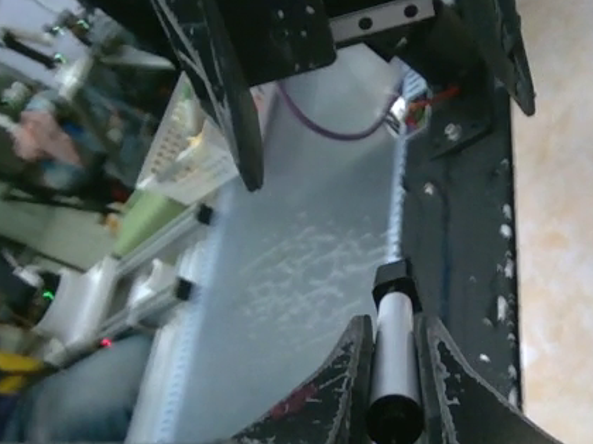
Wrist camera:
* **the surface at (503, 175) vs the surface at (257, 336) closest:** The surface at (503, 175)
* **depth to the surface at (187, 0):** 20.9 centimetres
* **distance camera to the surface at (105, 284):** 107.2 centimetres
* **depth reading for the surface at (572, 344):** 34.1 centimetres
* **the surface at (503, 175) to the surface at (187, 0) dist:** 31.3 centimetres
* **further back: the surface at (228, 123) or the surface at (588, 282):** The surface at (588, 282)
